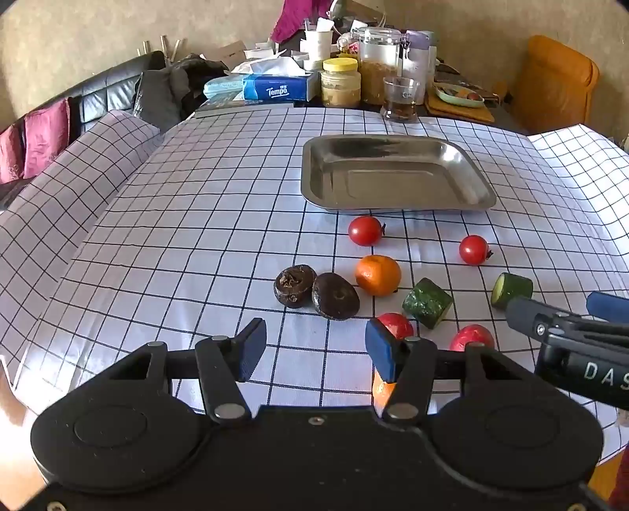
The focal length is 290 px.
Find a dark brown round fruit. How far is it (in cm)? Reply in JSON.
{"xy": [335, 297], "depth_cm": 24.8}
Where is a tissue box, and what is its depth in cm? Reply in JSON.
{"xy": [265, 87], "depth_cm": 58.7}
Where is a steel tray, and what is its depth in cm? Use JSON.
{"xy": [346, 171], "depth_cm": 42.1}
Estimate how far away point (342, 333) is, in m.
0.254
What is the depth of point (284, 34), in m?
0.764
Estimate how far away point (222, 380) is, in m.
0.072
